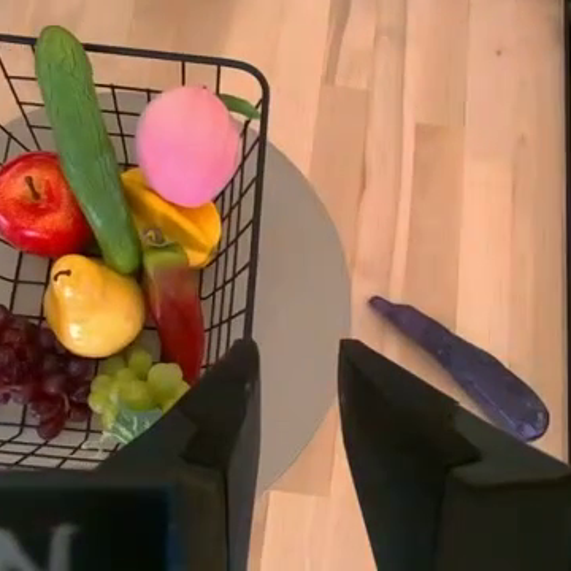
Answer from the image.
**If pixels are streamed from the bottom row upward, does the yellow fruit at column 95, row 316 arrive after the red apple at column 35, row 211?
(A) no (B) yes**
(A)

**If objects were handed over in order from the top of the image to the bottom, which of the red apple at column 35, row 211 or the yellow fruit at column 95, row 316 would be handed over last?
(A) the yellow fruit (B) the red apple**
(A)

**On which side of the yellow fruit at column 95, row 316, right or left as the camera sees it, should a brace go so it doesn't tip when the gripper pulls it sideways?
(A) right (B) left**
(A)

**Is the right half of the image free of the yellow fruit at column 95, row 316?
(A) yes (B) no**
(A)

